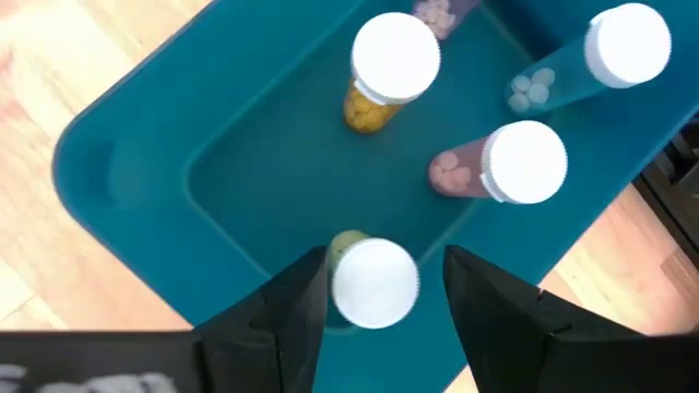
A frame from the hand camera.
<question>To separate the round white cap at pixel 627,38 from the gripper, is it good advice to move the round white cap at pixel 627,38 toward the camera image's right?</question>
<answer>yes</answer>
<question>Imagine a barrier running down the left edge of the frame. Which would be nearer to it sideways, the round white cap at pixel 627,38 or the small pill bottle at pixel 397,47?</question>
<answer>the small pill bottle</answer>
